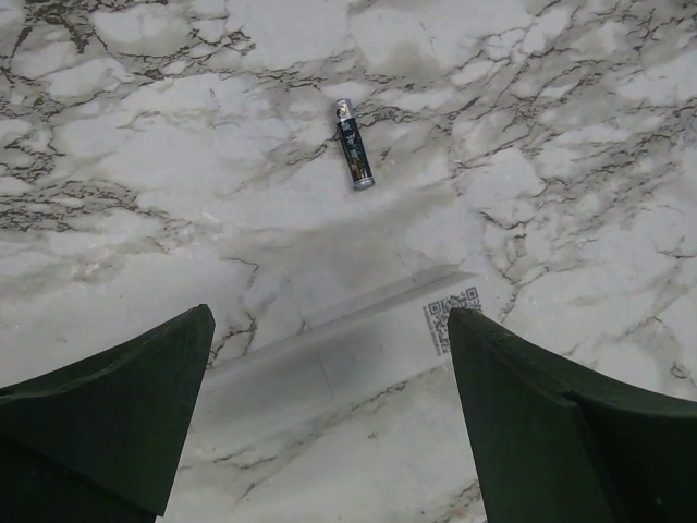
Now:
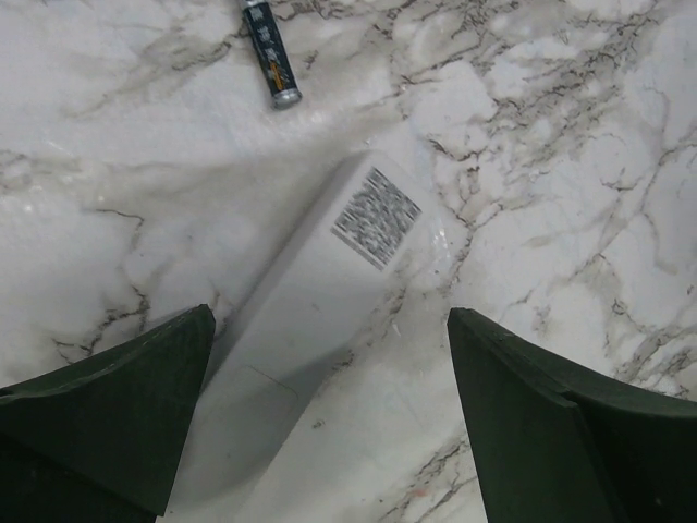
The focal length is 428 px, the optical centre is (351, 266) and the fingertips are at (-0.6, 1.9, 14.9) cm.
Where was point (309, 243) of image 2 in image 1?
[374, 289]
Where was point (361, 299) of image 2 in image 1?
[411, 336]
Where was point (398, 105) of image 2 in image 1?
[453, 184]
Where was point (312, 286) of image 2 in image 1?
[373, 321]
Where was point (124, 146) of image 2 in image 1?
[251, 216]
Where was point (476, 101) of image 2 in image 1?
[524, 180]
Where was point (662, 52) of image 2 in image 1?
out of view
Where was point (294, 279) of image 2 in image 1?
[360, 315]
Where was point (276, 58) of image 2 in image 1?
[357, 156]
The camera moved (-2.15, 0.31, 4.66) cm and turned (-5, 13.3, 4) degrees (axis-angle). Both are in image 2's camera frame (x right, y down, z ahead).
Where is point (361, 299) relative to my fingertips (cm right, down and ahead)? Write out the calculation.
Same point in image 1: (411, 336)
Lens distortion: small
Without the rotation = (411, 336) rotated by (5, -13.3, -4) degrees = (314, 297)
Parallax in x = 314 - 361 = -47 px
Pixels from centre = 314 - 351 = -37 px
Depth = (focal length · move right - pixels from centre · move ahead) / parallax = (428 · (-2.15) - (-37) · 4.66) / (-47) = (-920.2 - (-172.42)) / (-47) = -747.78 / (-47) = 15.9 cm
Right of the camera = (x - centre x) · depth / focal length = (361 - 351) · 15.9 / 428 = 0.4 cm
Down from the camera = (y - centre y) · depth / focal length = (299 - 266) · 15.9 / 428 = 1.2 cm
From the fingertips = (right, down, depth) - fingertips = (0.4, 1.2, 15.9) - (-0.6, 1.9, 14.9) = (1.0, -0.7, 1.0) cm
If I closed now, would that point be between the fingertips? maybe
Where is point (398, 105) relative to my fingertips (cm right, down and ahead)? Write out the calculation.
Same point in image 1: (453, 184)
Lens distortion: small
Without the rotation = (453, 184) rotated by (5, -13.3, -4) degrees = (346, 144)
Parallax in x = 346 - 398 = -52 px
Pixels from centre = 346 - 351 = -5 px
Depth = (focal length · move right - pixels from centre · move ahead) / parallax = (428 · (-2.15) - (-5) · 4.66) / (-52) = (-920.2 - (-23.3)) / (-52) = -896.9 / (-52) = 17.2 cm
Right of the camera = (x - centre x) · depth / focal length = (398 - 351) · 17.2 / 428 = 1.9 cm
Down from the camera = (y - centre y) · depth / focal length = (105 - 266) · 17.2 / 428 = -6.5 cm
From the fingertips = (right, down, depth) - fingertips = (1.9, -6.5, 17.2) - (-0.6, 1.9, 14.9) = (2.5, -8.4, 2.3) cm
If I closed now, would that point be between the fingertips? no
